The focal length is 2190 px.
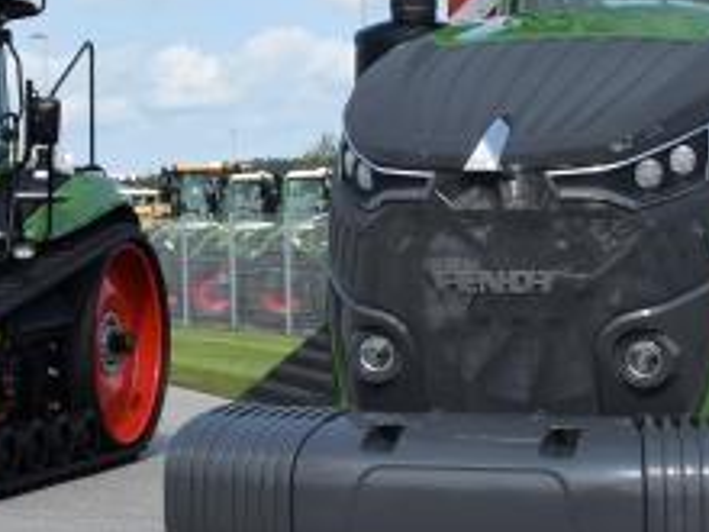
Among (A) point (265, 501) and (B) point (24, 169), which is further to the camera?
(B) point (24, 169)

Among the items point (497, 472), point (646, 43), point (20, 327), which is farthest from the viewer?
point (20, 327)

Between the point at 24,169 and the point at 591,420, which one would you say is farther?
the point at 24,169

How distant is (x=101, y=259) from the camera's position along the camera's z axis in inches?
518

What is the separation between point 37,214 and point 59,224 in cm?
24

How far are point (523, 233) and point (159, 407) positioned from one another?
30.2 feet

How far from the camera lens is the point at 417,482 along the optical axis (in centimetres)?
445

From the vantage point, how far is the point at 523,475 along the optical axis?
4401 mm

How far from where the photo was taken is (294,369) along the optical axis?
625 cm

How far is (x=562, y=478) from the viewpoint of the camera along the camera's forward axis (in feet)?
14.4

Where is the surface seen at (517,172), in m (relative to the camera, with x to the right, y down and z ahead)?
(0.36, -0.21, 4.94)

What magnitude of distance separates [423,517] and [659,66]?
1.30 metres

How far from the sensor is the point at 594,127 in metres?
4.97

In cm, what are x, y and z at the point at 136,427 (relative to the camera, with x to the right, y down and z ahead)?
(-136, 101, 1372)

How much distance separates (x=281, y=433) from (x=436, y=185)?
72cm

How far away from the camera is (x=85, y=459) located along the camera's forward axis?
1278cm

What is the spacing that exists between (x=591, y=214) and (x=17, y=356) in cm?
755

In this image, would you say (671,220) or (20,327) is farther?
(20,327)

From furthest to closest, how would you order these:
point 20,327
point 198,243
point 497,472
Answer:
point 198,243 > point 20,327 > point 497,472

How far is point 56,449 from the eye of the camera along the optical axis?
1237 centimetres

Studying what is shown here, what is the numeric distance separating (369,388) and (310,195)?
99.3ft

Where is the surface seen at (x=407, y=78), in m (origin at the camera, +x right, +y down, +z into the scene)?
(0.13, -0.44, 5.22)

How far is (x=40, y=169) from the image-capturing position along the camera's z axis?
1242 cm
